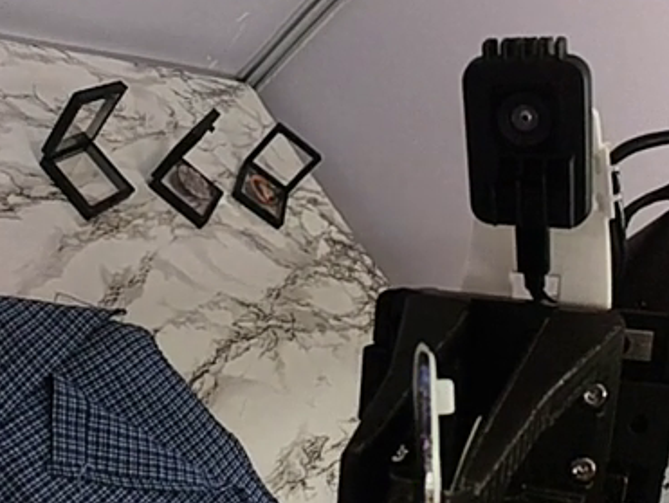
the surface at 87,276 distance from lens: 463 millimeters
camera range to the surface at 368,235: 879 millimeters
the surface at 154,136 depth (from camera): 643 millimeters
